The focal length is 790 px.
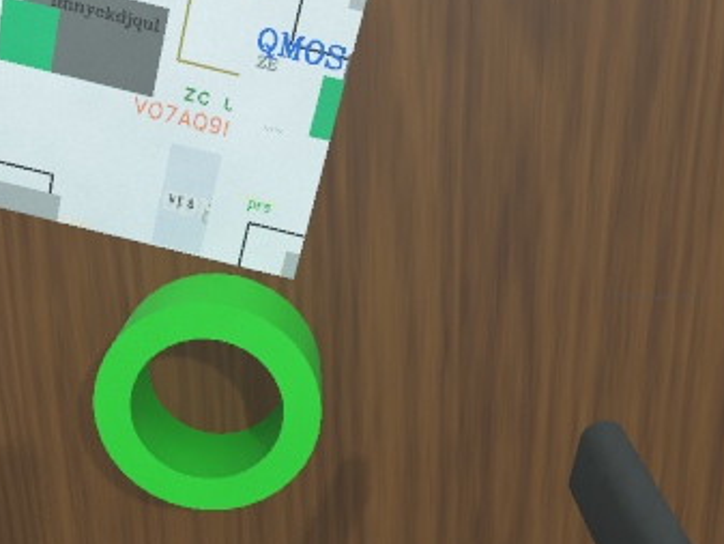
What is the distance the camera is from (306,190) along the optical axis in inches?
6.62

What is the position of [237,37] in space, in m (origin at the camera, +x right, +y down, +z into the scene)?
(-0.025, -0.047, 0.158)

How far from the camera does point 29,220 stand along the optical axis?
0.548 feet

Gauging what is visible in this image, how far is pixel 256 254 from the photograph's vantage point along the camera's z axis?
0.564 feet

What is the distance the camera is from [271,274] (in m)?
0.174

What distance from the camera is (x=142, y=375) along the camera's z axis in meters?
0.172

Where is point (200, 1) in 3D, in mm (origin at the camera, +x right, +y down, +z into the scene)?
(-32, -54, 155)

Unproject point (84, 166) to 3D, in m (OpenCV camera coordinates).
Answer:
(-0.059, -0.023, 0.164)

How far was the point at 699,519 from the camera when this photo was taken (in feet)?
0.649

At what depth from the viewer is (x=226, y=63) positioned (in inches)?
6.27

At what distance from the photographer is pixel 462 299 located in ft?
0.584

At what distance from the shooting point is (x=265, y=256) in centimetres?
17.2
